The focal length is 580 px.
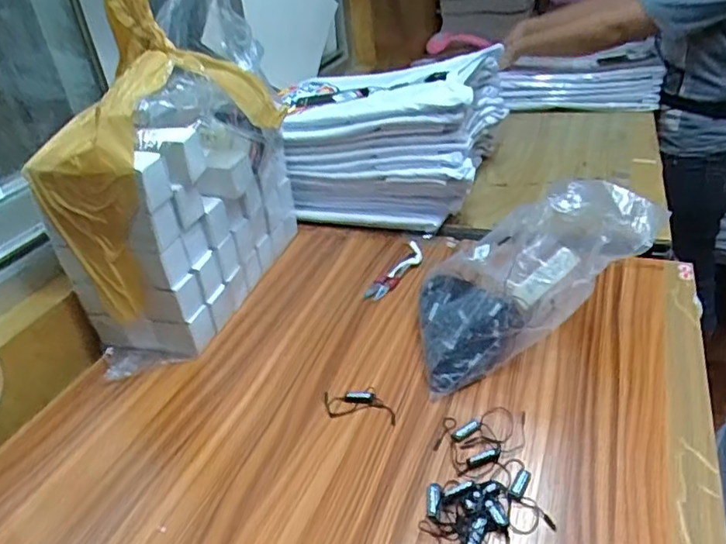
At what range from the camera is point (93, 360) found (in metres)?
0.665

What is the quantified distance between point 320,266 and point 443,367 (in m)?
0.276

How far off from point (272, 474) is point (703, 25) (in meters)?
0.995

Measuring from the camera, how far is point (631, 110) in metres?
1.127

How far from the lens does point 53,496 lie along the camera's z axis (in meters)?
0.509

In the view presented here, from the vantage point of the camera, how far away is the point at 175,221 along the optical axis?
59.2 cm

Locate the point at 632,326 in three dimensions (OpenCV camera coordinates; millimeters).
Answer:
(289, 59, 612)

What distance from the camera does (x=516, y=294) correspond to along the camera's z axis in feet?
2.003

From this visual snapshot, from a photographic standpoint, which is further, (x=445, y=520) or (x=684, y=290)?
(x=684, y=290)

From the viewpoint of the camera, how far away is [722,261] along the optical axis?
157.2 centimetres

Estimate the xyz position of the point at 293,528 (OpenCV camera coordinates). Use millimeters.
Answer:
(-53, 197, 451)

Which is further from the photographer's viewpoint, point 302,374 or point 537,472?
point 302,374

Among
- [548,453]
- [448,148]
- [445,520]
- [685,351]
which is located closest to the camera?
[445,520]

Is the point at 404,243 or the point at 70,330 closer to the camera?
the point at 70,330

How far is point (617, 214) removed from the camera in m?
0.532

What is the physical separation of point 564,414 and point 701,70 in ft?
2.688

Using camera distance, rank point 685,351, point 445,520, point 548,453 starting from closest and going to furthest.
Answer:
point 445,520 → point 548,453 → point 685,351

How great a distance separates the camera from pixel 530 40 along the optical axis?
1192 millimetres

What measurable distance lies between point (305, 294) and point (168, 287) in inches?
7.17

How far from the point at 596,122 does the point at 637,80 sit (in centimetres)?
10.9

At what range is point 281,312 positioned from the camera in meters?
0.705

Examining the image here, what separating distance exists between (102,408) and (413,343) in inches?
12.43

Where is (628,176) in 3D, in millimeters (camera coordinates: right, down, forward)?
(420, -151, 901)
